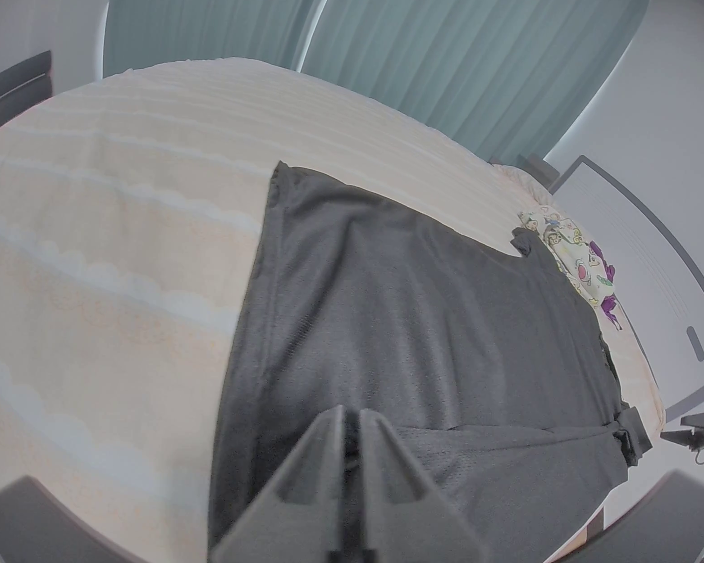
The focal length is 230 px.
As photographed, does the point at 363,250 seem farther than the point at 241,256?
Yes

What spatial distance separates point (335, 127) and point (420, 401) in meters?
0.45

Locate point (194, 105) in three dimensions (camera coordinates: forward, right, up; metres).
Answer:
(0.266, -0.237, 0.271)

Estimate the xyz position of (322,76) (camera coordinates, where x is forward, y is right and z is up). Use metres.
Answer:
(1.125, -0.170, 1.214)

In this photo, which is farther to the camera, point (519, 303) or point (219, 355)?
point (519, 303)

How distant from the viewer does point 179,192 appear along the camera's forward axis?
0.491ft

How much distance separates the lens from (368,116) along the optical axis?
1.940 ft

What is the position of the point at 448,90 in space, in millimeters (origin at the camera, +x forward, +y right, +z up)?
(1162, 597, 1195)

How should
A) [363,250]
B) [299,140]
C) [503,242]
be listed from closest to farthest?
[363,250] → [299,140] → [503,242]

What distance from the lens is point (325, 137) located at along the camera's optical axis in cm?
33.5

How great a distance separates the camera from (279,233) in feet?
0.50

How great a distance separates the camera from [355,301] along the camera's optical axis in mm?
146

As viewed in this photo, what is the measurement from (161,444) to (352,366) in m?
0.10

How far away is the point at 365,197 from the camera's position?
0.22 meters

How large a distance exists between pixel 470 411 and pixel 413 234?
6.36 inches

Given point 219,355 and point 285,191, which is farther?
point 285,191

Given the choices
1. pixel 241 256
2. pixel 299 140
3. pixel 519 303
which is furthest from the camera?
pixel 299 140

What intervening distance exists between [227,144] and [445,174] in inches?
17.11

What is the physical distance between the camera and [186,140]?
7.79 inches

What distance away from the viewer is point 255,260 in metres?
0.14

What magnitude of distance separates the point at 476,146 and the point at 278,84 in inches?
59.13

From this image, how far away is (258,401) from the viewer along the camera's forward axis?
0.291 feet

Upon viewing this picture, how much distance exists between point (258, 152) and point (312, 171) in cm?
7.8
